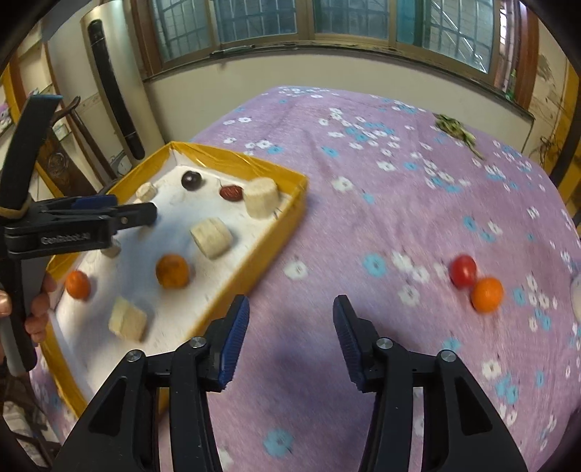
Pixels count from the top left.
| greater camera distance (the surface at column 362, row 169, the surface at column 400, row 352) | the surface at column 362, row 169 |
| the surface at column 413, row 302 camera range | 16cm |
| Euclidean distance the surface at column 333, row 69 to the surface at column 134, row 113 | 143cm |
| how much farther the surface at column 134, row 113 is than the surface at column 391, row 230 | 97cm |
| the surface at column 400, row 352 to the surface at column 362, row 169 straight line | 25cm |
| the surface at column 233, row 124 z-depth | 38cm |
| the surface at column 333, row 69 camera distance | 88cm |
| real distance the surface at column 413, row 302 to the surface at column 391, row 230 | 8cm |
